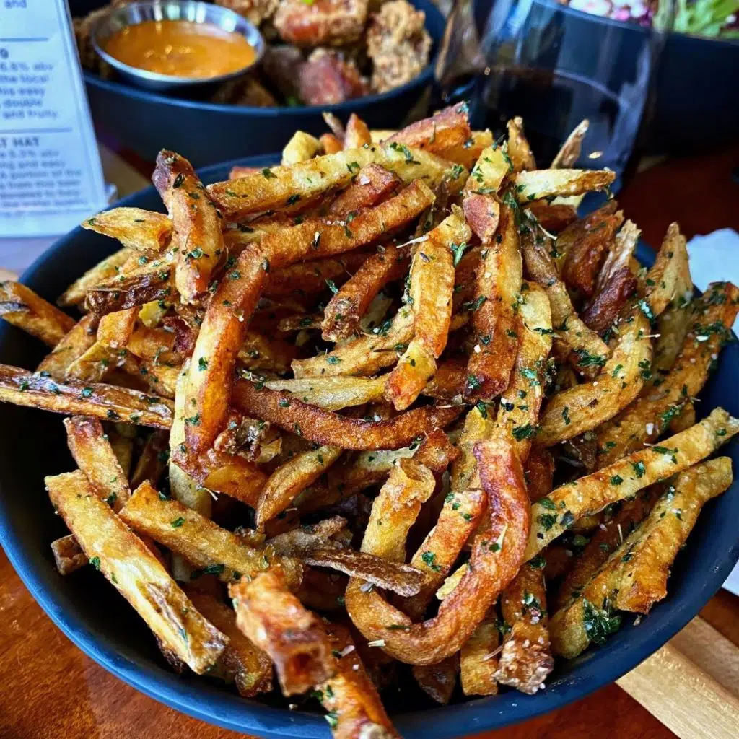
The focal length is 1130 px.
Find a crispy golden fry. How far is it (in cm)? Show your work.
Location: (247, 295)
Opposite edges: (185, 430), (416, 182)
Span in pixels = √((416 - 185)² + (430 - 182)²) = 339 px
Real span ≈ 7.8 cm
Depth = focal length · real span / span in pixels = 1130 · 7.8 / 339 = 26.0 cm
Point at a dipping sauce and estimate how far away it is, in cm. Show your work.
Location: (181, 49)
Opposite edges: (105, 42), (255, 55)
Span in pixels = √((255 - 105)² + (55 - 42)²) = 151 px
Real span ≈ 6.3 cm
Depth = focal length · real span / span in pixels = 1130 · 6.3 / 151 = 47.1 cm
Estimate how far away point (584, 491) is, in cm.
26.3
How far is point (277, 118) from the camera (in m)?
0.41
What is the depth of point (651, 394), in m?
0.29
